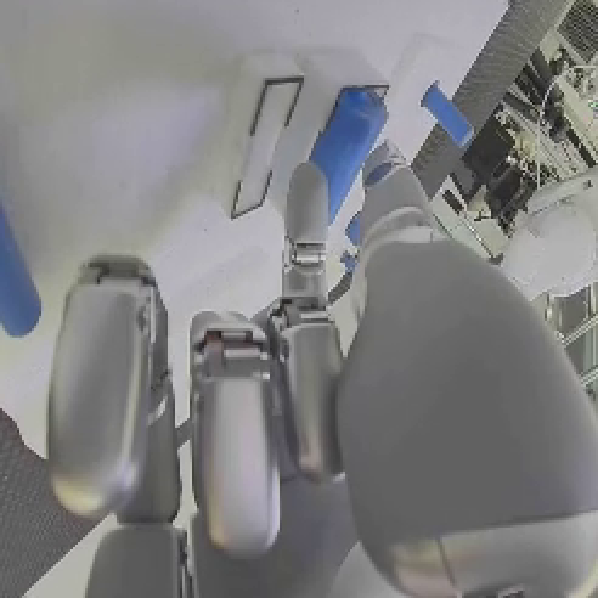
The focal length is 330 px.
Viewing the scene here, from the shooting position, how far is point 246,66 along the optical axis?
97 mm

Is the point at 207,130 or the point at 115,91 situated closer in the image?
the point at 115,91

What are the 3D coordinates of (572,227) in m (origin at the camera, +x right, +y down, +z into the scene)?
(0.289, -0.059, 0.266)

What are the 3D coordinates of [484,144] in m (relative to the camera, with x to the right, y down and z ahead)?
(0.956, -0.649, 1.448)

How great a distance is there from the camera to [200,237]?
0.489 ft

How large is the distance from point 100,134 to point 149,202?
0.108 feet

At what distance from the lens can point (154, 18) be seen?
6.7cm

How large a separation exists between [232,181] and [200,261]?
4.9cm

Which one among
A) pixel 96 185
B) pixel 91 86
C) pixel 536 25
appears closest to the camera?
pixel 91 86

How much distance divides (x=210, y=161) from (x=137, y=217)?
1.25 inches

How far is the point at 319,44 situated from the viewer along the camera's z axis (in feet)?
0.369

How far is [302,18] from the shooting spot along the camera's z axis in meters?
0.098

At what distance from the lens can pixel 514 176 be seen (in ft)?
4.586

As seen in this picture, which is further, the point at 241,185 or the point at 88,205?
the point at 241,185

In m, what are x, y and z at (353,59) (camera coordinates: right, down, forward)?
(0.022, -0.087, 0.132)

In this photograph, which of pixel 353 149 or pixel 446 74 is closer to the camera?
pixel 353 149

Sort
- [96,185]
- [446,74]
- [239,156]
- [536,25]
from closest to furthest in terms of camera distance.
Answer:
[96,185]
[239,156]
[446,74]
[536,25]

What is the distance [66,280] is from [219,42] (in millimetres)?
82

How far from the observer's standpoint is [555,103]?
1.656 feet

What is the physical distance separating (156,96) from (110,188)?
0.091 ft

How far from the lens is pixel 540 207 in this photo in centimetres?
30.2

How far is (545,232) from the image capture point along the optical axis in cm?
28.0
